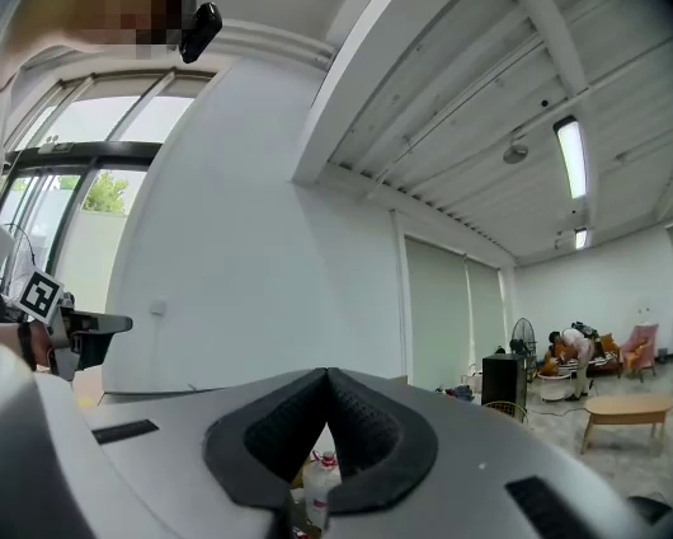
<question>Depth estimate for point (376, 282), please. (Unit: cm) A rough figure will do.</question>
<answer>173</answer>
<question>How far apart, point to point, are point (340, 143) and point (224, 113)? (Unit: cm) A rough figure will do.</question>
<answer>124</answer>
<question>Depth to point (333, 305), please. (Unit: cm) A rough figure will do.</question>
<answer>147</answer>
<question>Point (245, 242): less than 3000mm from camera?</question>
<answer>yes</answer>
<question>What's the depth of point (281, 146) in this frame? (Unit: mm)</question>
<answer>1628</answer>
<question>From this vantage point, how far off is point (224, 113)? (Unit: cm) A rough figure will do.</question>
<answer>143</answer>
